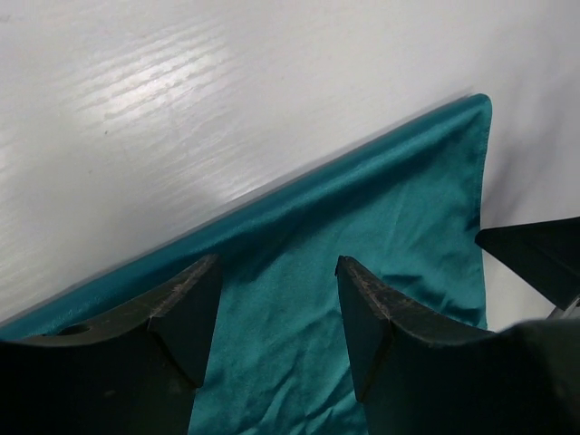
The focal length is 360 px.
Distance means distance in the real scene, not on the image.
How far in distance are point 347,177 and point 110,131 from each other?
124mm

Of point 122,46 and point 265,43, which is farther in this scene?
point 265,43

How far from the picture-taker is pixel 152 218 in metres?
0.156

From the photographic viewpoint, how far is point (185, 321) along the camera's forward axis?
0.326 ft

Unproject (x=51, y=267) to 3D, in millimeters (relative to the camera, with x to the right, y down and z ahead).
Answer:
(-95, 18, 138)

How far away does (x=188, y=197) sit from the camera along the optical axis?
6.42 inches

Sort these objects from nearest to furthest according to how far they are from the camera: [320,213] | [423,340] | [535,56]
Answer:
1. [423,340]
2. [320,213]
3. [535,56]

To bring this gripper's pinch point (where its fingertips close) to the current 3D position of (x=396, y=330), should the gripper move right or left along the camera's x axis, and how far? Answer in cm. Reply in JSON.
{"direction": "right", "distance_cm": 2.7}

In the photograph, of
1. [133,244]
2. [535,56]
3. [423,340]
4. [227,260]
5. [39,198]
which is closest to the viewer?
[423,340]

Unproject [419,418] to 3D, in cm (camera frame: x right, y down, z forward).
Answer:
(2.3, 3.5, 6.3)

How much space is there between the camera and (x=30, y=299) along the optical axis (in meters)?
0.136

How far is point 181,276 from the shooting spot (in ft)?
0.374

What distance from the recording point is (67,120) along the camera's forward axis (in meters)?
0.131

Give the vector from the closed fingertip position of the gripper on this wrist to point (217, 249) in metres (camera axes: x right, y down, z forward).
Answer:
(-0.030, -0.003, 0.022)

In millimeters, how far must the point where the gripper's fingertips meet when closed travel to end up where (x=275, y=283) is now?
55

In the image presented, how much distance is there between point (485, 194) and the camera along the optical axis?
12.12 inches

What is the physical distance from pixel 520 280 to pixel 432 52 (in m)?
0.284

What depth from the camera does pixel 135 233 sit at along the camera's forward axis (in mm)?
153

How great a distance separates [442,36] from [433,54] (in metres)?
0.015

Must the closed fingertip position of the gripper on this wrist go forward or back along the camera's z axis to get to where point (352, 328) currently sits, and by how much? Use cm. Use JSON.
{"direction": "back", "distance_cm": 3.8}

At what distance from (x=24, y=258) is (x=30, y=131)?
0.047 metres

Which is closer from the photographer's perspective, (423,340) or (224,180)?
(423,340)

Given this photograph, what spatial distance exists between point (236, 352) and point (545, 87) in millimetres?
357

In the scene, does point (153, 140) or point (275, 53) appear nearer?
point (153, 140)

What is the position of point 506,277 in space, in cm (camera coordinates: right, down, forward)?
(22.2, 5.7, 36.6)

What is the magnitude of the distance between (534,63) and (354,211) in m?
0.234

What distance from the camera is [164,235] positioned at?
16.1 centimetres
